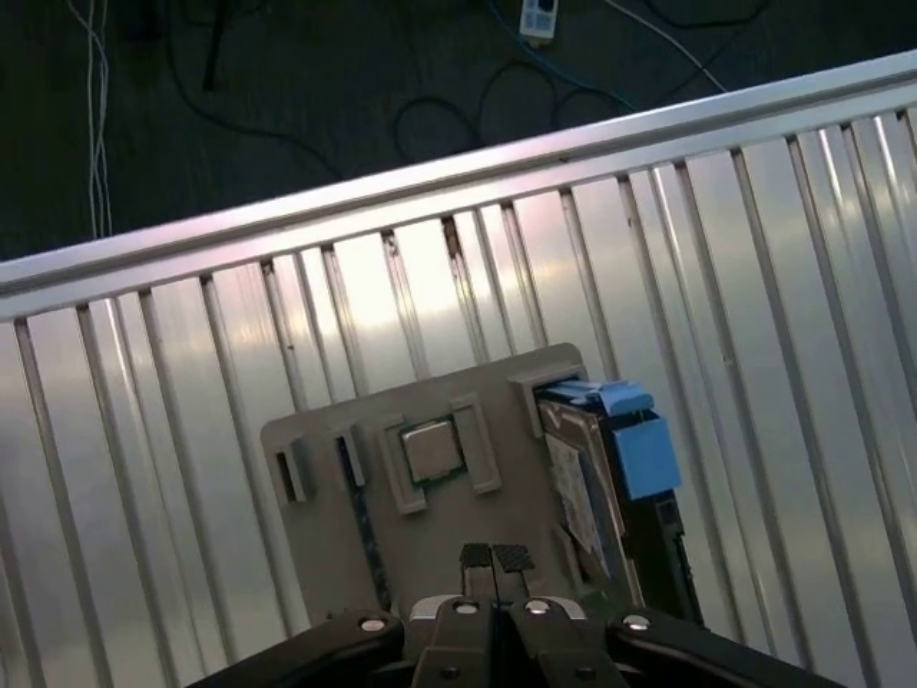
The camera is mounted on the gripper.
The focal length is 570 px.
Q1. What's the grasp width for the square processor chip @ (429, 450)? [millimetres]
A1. I'd say 32 mm.

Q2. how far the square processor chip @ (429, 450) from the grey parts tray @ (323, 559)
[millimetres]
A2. Looks like 96 mm.

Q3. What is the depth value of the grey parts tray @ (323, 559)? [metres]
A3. About 0.352 m from the camera.

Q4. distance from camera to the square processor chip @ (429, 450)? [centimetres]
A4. It's 34.7 cm away.

